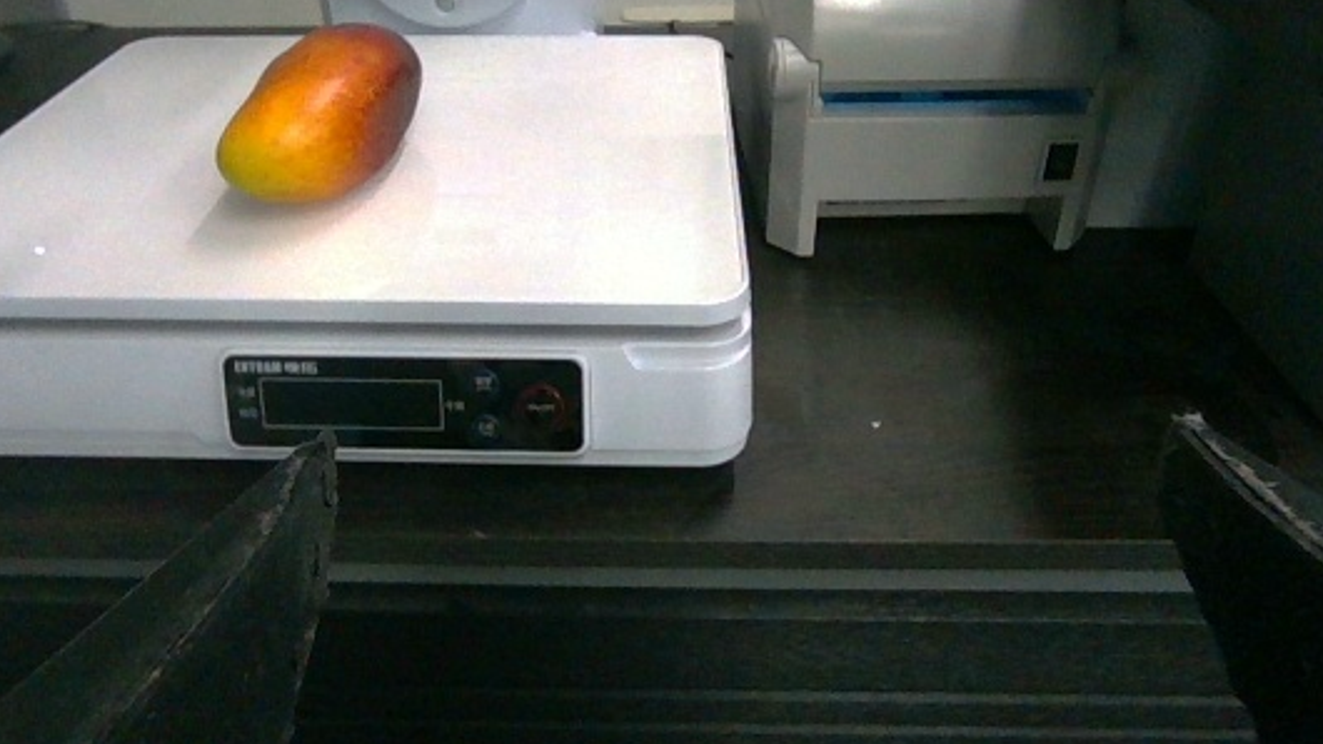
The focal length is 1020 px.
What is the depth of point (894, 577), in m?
0.38
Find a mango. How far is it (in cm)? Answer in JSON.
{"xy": [320, 113], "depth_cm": 39.6}
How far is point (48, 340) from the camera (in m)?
0.37
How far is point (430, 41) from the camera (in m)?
0.60
